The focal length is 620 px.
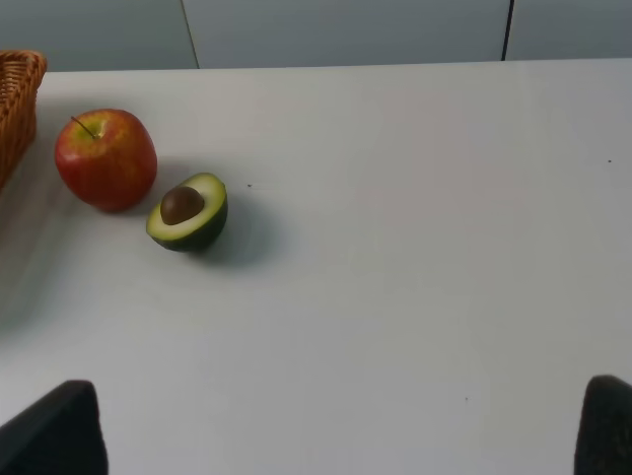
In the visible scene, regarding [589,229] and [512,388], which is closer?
[512,388]

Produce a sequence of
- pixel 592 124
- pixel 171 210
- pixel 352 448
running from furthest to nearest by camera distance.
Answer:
pixel 592 124 → pixel 171 210 → pixel 352 448

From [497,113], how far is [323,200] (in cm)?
19.4

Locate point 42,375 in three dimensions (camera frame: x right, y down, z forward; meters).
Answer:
(-0.189, 0.095, 0.433)

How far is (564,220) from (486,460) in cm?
21.0

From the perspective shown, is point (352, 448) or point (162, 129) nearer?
point (352, 448)

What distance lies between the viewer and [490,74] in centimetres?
62.2

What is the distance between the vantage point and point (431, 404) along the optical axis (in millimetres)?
397

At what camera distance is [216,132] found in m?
0.59

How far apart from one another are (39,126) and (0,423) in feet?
1.05

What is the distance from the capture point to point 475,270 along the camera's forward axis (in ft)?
1.52

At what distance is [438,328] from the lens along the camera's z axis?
433 mm

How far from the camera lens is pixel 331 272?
1.548 feet

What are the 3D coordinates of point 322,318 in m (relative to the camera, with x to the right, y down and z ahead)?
(0.004, 0.058, 0.445)

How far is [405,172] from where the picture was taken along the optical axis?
53.8 cm

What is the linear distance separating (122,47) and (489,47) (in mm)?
457

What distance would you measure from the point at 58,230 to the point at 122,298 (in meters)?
0.10

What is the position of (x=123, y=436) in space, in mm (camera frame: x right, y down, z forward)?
(-123, 127, 398)

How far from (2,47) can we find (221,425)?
2.157 feet

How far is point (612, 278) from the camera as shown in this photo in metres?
0.45

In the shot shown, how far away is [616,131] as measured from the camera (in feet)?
1.81

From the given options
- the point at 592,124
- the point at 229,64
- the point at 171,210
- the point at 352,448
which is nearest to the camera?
the point at 352,448
